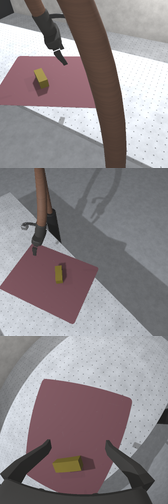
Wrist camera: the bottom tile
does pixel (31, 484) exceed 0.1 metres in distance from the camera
yes

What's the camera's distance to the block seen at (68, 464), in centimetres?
approx. 27 centimetres

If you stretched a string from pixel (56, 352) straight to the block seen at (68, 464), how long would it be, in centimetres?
approx. 48 centimetres

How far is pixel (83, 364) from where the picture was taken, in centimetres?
approx. 31 centimetres

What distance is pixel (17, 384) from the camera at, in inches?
approx. 14 inches

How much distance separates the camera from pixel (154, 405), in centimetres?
approx. 27 centimetres

